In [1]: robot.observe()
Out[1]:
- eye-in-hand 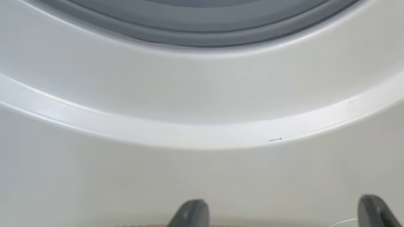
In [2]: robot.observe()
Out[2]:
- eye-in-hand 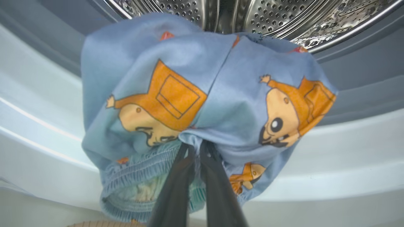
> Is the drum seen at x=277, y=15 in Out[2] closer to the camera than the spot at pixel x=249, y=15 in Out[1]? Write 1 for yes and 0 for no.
0
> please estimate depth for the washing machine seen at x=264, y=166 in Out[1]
318 millimetres.
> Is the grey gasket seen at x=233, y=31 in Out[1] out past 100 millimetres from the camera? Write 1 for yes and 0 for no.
1
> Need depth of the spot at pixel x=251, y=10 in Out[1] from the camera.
251 millimetres.
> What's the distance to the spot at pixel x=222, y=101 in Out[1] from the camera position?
298 millimetres.
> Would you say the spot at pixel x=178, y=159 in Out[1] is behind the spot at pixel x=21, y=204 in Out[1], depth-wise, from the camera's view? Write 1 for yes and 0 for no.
0
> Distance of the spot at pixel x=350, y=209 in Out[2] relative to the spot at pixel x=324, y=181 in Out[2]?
47 millimetres.
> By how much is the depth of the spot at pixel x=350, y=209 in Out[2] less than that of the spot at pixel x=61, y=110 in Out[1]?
171 millimetres.
